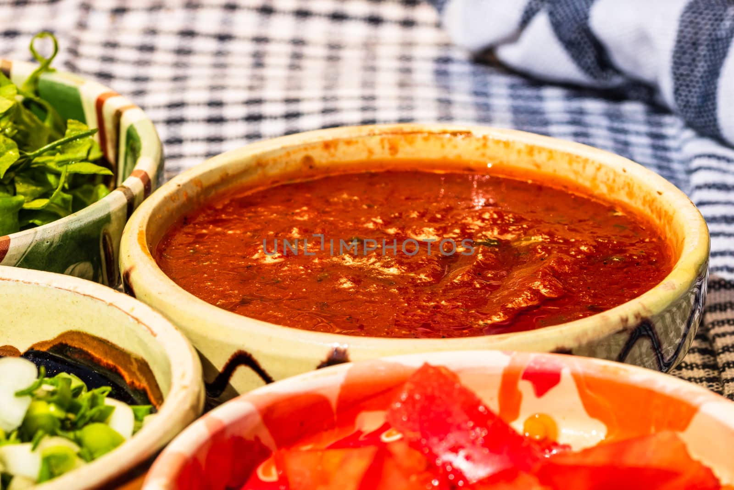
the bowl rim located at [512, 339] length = 15 cm
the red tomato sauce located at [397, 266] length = 15 cm
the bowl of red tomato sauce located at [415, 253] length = 17 cm
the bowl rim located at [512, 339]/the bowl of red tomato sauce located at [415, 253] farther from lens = the bowl of red tomato sauce
